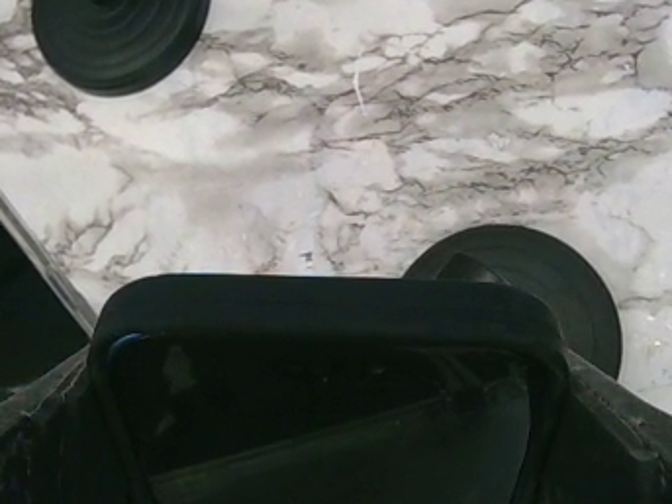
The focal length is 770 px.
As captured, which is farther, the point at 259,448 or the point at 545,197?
the point at 545,197

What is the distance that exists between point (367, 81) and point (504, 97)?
7.4 cm

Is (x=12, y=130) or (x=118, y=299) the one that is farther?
(x=12, y=130)

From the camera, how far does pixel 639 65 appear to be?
37.5 centimetres

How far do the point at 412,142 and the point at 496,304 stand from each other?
29.7cm

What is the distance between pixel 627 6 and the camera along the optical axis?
38.2 centimetres

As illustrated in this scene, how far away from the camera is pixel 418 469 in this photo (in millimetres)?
130

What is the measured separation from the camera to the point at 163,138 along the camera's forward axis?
1.454 feet

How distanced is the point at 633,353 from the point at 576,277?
0.147ft

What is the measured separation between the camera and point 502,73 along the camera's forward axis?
0.39 metres

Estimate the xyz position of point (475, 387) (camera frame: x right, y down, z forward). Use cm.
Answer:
(2.1, 2.0, 11.5)

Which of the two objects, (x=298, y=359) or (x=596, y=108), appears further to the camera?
(x=596, y=108)

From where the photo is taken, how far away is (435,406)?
11.9 centimetres

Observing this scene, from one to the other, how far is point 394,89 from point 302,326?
317 mm

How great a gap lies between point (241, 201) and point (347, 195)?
0.06 m

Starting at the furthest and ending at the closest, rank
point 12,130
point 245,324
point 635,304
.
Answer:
point 12,130 → point 635,304 → point 245,324

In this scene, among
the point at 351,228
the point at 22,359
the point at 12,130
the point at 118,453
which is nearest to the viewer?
the point at 118,453

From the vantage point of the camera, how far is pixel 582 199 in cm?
37.2

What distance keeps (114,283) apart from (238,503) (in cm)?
31.9

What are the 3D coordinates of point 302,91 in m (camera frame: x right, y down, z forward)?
(-0.018, -0.088, 0.424)

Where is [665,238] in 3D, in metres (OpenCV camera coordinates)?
(0.156, -0.007, 0.358)

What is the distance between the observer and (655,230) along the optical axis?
35.9 cm

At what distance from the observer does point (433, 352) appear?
0.361ft
